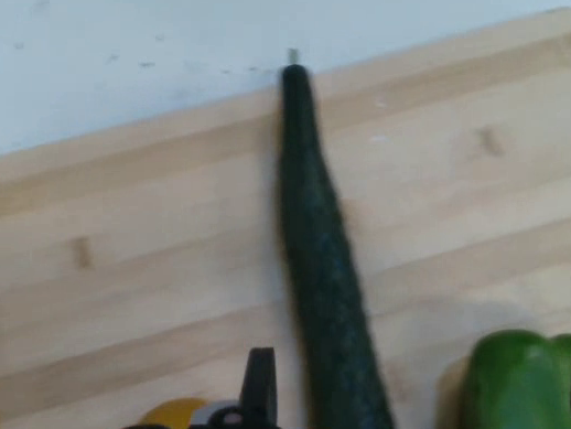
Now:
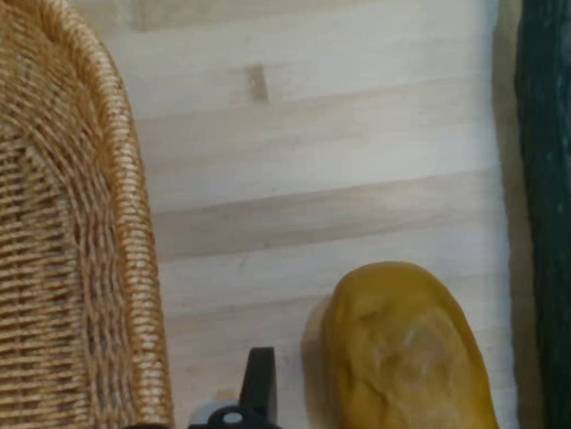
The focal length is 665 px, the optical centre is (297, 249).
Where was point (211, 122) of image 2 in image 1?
[43, 292]
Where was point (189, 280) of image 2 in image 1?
out of view
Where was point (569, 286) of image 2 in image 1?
[327, 394]
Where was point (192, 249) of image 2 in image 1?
[32, 406]
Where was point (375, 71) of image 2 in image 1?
[179, 230]
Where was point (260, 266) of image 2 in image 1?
[91, 411]
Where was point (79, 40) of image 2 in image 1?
out of view
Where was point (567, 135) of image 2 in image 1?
[317, 271]
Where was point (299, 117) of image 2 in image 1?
[118, 277]
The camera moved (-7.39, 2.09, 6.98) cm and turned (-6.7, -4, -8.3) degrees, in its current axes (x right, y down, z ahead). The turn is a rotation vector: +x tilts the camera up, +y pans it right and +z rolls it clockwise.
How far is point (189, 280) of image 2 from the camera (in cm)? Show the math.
In image 1: out of view, so can't triangulate
Depth by eye ≈ 29.3 cm
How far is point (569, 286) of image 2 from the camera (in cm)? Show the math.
In image 1: (327, 394)
Lens distortion: small
Without the rotation = (327, 394) rotated by (6.7, 4, 8.3) degrees = (357, 321)
Disparity in x = 357 − 569 = -212 px
Pixels from centre = 357 − 297 = 60 px
Depth = (focal length × move right − pixels from centre × move ahead) / disparity = (665 × (-7.39) − 60 × 6.98) / (-212) = (-4914.35 − 418.8) / (-212) = -5333.15 / (-212) = 25.2 cm
